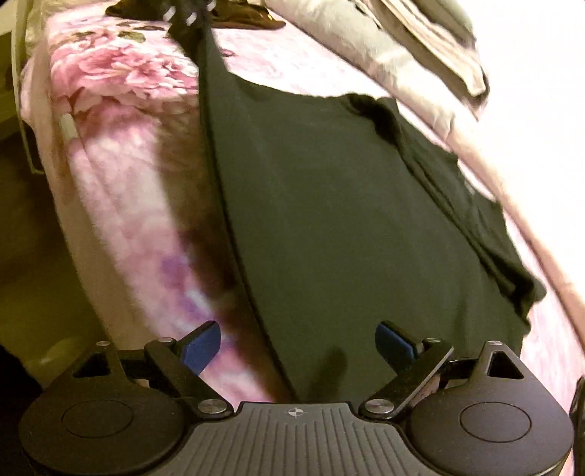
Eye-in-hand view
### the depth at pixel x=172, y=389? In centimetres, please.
Roughly 6 cm from the viewpoint.

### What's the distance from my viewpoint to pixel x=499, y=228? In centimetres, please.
The depth is 46 cm.

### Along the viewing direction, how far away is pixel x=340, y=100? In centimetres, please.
41 cm from the camera.

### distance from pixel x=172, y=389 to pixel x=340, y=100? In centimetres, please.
It's about 45 cm.

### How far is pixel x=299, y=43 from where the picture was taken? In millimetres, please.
The camera is 591 mm from pixel x=299, y=43.

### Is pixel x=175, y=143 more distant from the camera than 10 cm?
yep

